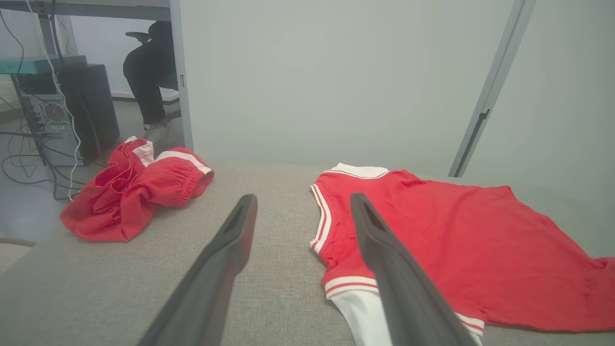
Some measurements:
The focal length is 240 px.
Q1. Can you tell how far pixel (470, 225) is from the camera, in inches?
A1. Looks like 14.2 in.

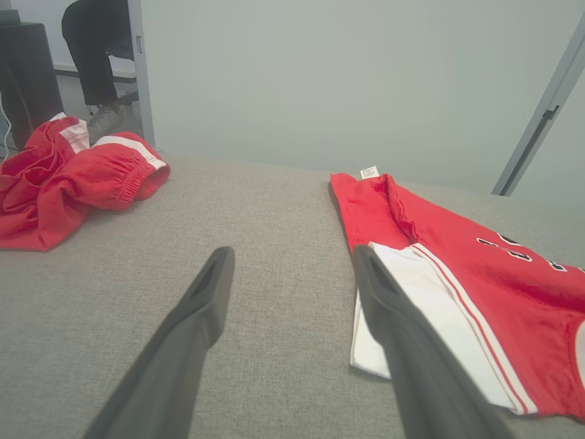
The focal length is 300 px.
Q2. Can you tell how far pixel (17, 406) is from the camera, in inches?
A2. Looks like 6.7 in.

